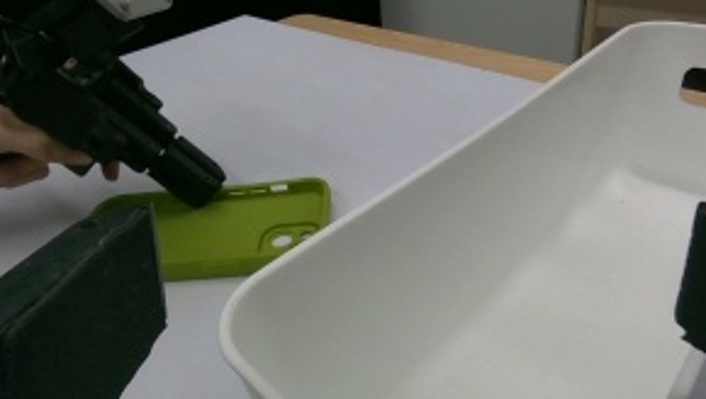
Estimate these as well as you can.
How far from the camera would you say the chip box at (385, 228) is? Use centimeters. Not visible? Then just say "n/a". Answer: n/a
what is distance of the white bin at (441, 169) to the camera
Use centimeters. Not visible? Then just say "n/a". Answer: I'd say 18.3 centimeters.
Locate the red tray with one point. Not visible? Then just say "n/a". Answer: n/a
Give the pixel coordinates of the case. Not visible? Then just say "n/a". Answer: (222, 227)
